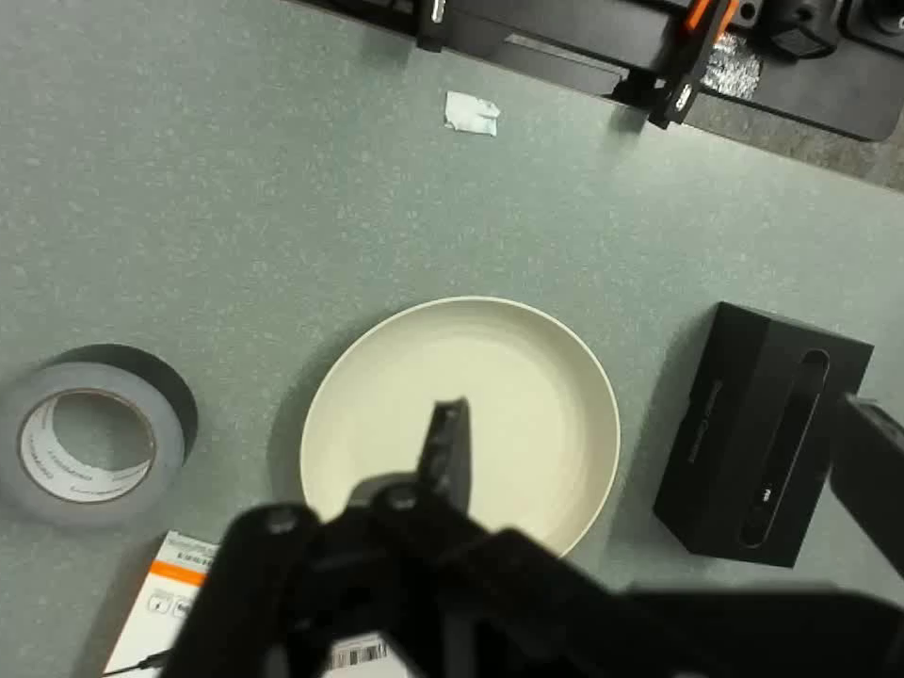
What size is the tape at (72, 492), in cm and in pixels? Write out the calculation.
Real size ≈ 11.4 cm
Edge pixels: (48, 363), (141, 512)
Size in the image = √((141 − 48)² + (512 − 363)²) = 176 px
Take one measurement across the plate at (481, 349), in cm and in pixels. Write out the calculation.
Real size ≈ 24.2 cm
Edge pixels: (316, 395), (619, 440)
Size in the image = √((619 − 316)² + (440 − 395)²) = 306 px
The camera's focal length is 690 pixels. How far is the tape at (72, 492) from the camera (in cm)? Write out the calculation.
Depth = focal length × real size ÷ size in the image = 690 × 11.4 ÷ 176 = 44.7 cm
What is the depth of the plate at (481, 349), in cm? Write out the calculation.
Depth = focal length × real size ÷ size in the image = 690 × 24.2 ÷ 306 = 54.6 cm
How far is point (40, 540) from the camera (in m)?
0.51
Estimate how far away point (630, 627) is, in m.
0.08
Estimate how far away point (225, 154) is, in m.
0.48
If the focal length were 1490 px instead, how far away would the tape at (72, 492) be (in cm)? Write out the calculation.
Depth = focal length × real size ÷ size in the image = 1490 × 11.4 ÷ 176 = 96.5 cm
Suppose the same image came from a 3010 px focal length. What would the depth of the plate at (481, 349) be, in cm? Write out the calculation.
Depth = focal length × real size ÷ size in the image = 3010 × 24.2 ÷ 306 = 238.0 cm
